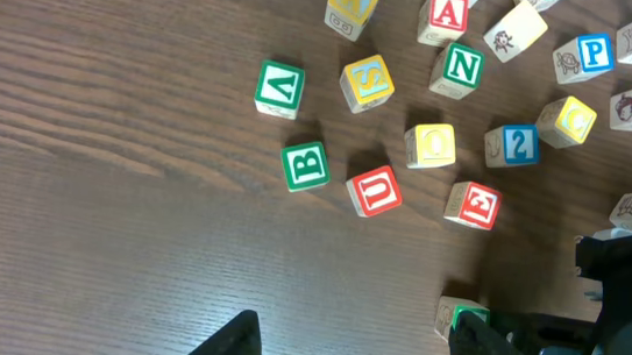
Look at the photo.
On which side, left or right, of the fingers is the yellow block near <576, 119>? Right
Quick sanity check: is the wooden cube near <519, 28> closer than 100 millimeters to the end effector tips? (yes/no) No
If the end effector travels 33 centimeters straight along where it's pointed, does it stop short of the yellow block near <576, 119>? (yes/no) No
